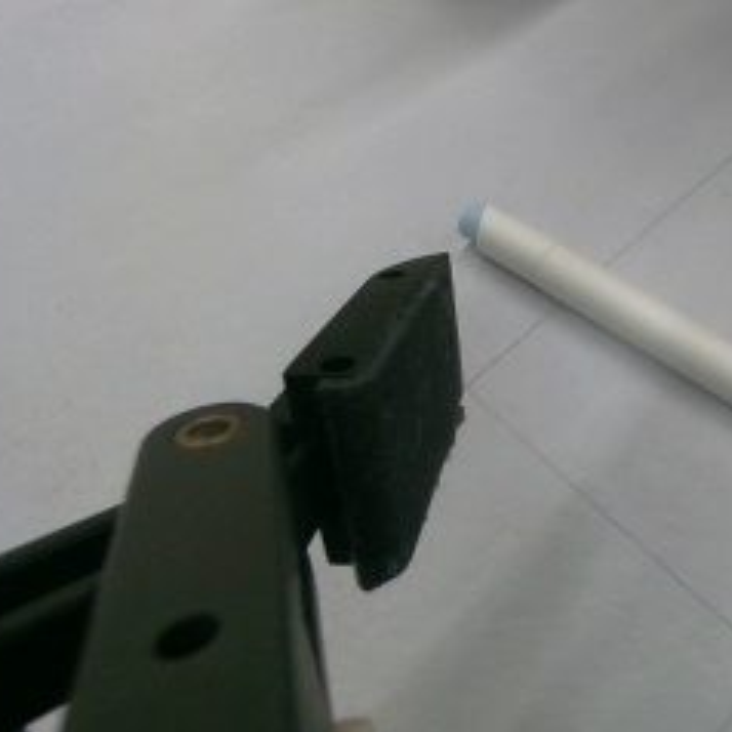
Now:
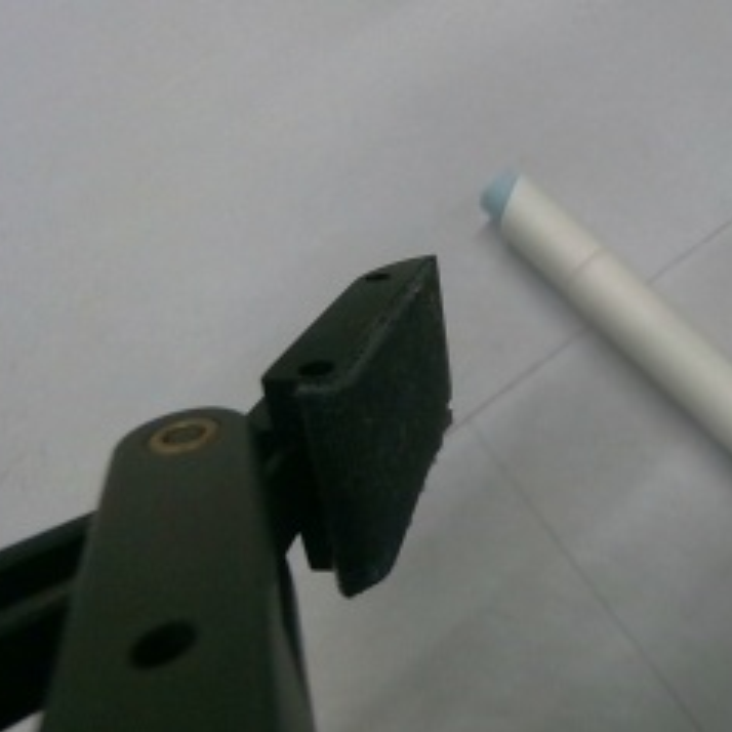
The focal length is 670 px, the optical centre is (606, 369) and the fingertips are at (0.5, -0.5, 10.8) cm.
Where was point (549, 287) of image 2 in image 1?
[520, 285]
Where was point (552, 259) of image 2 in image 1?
[517, 257]
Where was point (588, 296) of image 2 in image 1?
[556, 281]
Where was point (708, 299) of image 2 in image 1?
[648, 277]
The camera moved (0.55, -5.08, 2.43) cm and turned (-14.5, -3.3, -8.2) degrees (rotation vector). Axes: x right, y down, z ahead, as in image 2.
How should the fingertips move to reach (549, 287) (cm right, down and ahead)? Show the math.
Match in image 1: (520, 285)
Lens distortion: small
Corrected for the turn = (520, 285) rotated by (14.5, 3.3, 8.2) degrees = (581, 95)
Disparity in y = 95 - 287 = -192 px
Pixels from centre = 95 - 369 = -274 px
Depth = (focal length · move down - pixels from centre · move ahead) / disparity = (670 · (-5.08) - (-274) · 2.43) / (-192) = (-3403.6 - (-665.82)) / (-192) = -2737.78 / (-192) = 14.3 cm
Right of the camera = (x - centre x) · depth / focal length = (549 - 606) · 14.3 / 670 = -1.2 cm
Down from the camera = (y - centre y) · depth / focal length = (287 - 369) · 14.3 / 670 = -1.8 cm
From the fingertips = (right, down, depth) - fingertips = (-1.2, -1.8, 14.3) - (0.5, -0.5, 10.8) = (-1.7, -1.3, 3.5) cm
If I closed now, would that point be between the fingertips? no
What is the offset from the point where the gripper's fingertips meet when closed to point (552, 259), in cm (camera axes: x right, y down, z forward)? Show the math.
Match in image 1: (517, 257)
Lens distortion: small
Corrected for the turn = (517, 257) rotated by (14.5, 3.3, 8.2) degrees = (581, 63)
Disparity in y = 63 - 259 = -196 px
Pixels from centre = 63 - 369 = -306 px
Depth = (focal length · move down - pixels from centre · move ahead) / disparity = (670 · (-5.08) - (-306) · 2.43) / (-196) = (-3403.6 - (-743.58)) / (-196) = -2660.02 / (-196) = 13.6 cm
Right of the camera = (x - centre x) · depth / focal length = (552 - 606) · 13.6 / 670 = -1.1 cm
Down from the camera = (y - centre y) · depth / focal length = (259 - 369) · 13.6 / 670 = -2.2 cm
From the fingertips = (right, down, depth) - fingertips = (-1.1, -2.2, 13.6) - (0.5, -0.5, 10.8) = (-1.6, -1.7, 2.8) cm
If I closed now, would that point be between the fingertips? no
